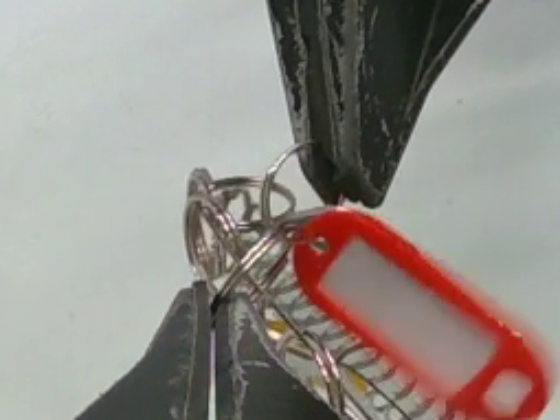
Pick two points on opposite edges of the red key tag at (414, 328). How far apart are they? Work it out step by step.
Actual size ≈ 1.8 cm
Edges: (391, 357), (453, 280)
Size in the image = √((453 − 391)² + (357 − 280)²) = 99 px
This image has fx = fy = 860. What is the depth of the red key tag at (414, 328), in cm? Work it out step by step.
Distance from the camera = focal length × actual size / size in the image = 860 × 1.8 / 99 = 15.6 cm
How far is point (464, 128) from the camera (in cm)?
46.1
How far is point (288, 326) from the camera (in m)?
0.159
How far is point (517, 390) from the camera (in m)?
0.156
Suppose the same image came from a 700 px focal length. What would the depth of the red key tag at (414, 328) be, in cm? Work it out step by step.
Distance from the camera = focal length × actual size / size in the image = 700 × 1.8 / 99 = 12.7 cm
